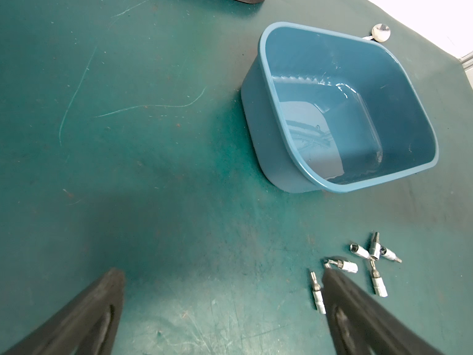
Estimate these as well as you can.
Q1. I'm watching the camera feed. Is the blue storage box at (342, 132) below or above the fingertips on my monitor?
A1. above

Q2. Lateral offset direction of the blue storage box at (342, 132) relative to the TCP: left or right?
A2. right

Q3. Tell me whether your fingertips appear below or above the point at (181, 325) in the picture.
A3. above

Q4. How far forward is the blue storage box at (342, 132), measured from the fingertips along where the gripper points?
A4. about 20.5 cm

